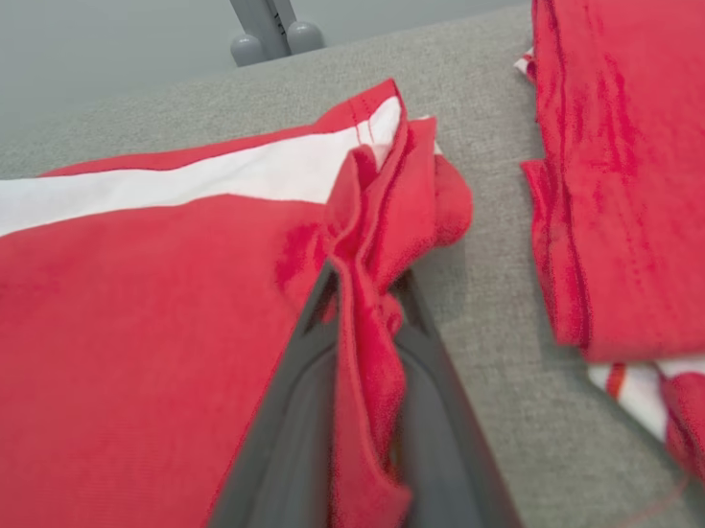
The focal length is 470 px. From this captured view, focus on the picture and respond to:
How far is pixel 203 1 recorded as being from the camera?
509mm

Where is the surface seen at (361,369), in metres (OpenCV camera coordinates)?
(0.001, 0.016, 0.075)

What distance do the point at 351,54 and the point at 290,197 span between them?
139mm

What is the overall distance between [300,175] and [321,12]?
439 mm

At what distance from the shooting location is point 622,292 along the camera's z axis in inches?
3.81

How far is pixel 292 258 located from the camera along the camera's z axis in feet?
0.441

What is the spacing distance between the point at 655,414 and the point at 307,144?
127 mm

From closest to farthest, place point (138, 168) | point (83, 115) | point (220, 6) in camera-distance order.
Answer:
1. point (138, 168)
2. point (83, 115)
3. point (220, 6)

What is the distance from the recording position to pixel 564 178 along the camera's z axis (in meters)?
0.129

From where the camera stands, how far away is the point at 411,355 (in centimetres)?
7.6

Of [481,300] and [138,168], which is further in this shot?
[138,168]

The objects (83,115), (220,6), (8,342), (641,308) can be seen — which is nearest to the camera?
(641,308)

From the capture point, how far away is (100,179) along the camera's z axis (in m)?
0.179

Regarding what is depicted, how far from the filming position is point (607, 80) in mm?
144

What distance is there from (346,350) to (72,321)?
0.108m

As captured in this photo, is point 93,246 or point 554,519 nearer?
point 554,519

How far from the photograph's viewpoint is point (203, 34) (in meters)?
0.538

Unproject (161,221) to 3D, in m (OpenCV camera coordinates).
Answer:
(-0.063, -0.014, 0.156)

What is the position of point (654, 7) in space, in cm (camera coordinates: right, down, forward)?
(11.3, -9.6, 16.3)

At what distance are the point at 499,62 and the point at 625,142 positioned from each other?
96 mm

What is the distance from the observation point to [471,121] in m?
0.182

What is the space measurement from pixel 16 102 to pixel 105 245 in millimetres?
638

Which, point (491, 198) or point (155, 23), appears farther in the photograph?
point (155, 23)
